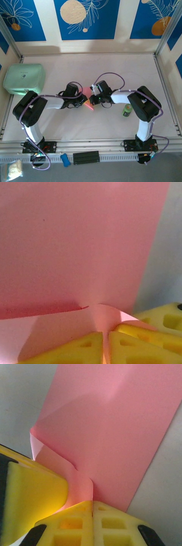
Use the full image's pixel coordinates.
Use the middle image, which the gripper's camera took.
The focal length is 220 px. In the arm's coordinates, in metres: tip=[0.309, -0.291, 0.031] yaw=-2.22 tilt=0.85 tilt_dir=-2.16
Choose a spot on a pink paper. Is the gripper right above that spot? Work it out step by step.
Pink paper: at (45, 209)
Spot straight below the gripper: (89, 332)
Gap right in the picture ≈ -0.014 m
Gap up in the picture ≈ 0.056 m
Picture right, in the arm's axes = (cos(yaw), sin(yaw)) = (cos(-2.22), sin(-2.22)) = (-0.605, -0.797)
Picture up, in the arm's axes = (-sin(yaw), cos(yaw)) = (0.797, -0.605)
Move = gap right * picture right + gap up * picture up = -0.014 * (-0.605, -0.797) + 0.056 * (0.797, -0.605) = (0.053, -0.023) m
New position = tip + move = (0.309, -0.291) + (0.053, -0.023) = (0.362, -0.314) m
Length of the move = sqrt(0.053^2 + (-0.023)^2) = 0.058 m
Lined up (within 0.02 m)? 0.058 >= 0.02, so no
